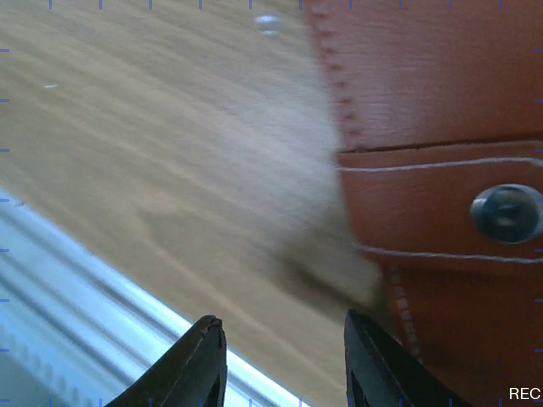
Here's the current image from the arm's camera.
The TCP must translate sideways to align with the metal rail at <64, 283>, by 10.4cm left.
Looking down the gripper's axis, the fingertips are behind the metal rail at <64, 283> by 6.9cm.
